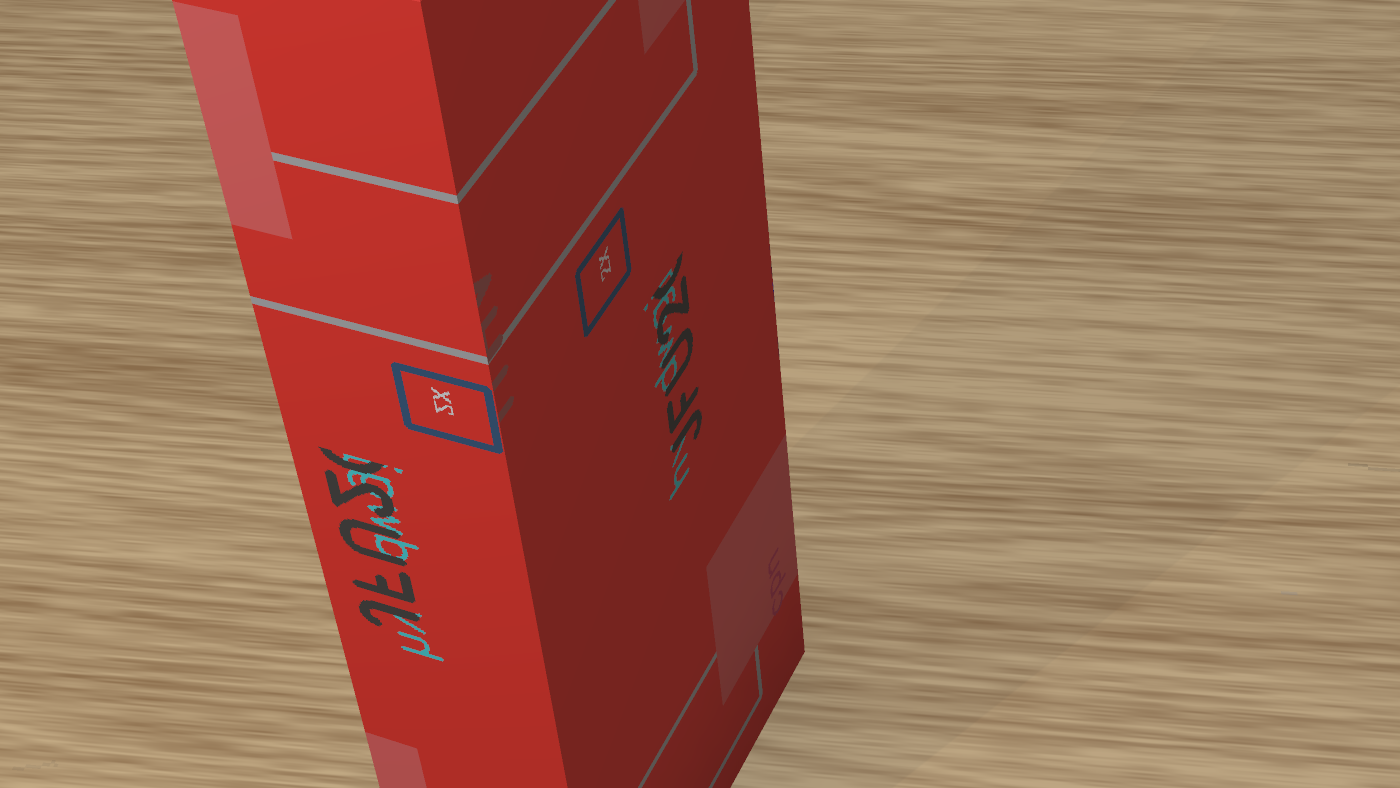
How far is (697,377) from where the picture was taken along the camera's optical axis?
0.421 meters

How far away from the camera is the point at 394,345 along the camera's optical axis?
0.356m

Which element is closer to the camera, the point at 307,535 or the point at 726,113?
the point at 726,113

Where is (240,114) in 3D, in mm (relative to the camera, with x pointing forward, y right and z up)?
(338, -57, 35)

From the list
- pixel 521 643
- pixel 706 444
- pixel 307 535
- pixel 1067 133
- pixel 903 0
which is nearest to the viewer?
pixel 521 643

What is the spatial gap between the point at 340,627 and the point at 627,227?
7.8 cm

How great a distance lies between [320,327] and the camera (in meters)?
0.361

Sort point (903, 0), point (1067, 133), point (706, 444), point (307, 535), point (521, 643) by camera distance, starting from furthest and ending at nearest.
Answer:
point (903, 0), point (1067, 133), point (307, 535), point (706, 444), point (521, 643)

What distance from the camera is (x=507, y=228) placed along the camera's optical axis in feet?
1.137

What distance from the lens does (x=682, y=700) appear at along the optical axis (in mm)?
449

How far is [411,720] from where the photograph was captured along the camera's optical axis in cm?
41.7

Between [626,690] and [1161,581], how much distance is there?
0.432 ft

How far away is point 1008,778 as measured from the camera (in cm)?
48.1

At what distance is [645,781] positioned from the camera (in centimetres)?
44.2

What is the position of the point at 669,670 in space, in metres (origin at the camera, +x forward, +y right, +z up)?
(0.440, -0.005, -0.045)

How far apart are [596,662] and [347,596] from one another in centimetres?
3.9

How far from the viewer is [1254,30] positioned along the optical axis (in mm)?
632

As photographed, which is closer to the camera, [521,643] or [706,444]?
[521,643]

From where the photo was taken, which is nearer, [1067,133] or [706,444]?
[706,444]

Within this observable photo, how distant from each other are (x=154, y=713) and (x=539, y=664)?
0.142 metres

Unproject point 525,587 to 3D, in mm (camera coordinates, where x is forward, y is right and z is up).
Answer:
(381, -24, -27)

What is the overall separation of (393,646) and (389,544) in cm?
2.4

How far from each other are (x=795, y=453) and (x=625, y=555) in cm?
13.7
